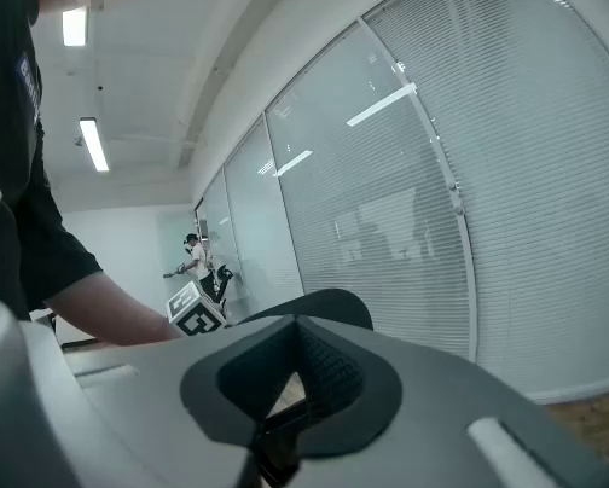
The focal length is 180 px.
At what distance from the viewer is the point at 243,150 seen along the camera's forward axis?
199.0cm

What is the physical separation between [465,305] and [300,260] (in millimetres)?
1203

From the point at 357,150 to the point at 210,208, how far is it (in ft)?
9.11

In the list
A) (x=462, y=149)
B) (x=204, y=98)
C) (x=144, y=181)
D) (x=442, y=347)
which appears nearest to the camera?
(x=462, y=149)

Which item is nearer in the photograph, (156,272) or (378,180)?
(378,180)

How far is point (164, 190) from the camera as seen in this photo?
3.28m

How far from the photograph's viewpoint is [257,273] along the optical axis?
84.36 inches

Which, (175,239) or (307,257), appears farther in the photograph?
(175,239)

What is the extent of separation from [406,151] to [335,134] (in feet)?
1.69

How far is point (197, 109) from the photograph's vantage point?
2.23m

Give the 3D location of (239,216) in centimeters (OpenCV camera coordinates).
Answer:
(-82.9, -34.2, 224.2)

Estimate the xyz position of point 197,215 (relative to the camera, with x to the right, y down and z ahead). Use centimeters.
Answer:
(-234.8, -59.4, 363.4)

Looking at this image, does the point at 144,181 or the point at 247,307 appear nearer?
the point at 247,307

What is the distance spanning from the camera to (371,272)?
3.667ft

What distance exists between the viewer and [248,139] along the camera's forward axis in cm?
188.3

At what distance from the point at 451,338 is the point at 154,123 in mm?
4379

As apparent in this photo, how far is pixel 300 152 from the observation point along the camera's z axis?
1367mm

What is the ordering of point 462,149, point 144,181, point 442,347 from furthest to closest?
point 144,181, point 442,347, point 462,149

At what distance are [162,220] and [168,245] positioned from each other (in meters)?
0.55

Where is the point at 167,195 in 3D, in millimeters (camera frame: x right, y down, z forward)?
(-2985, -1014, 3323)

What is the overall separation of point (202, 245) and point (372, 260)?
3338 mm

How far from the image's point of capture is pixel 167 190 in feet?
10.88

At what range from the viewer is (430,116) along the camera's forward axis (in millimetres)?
692
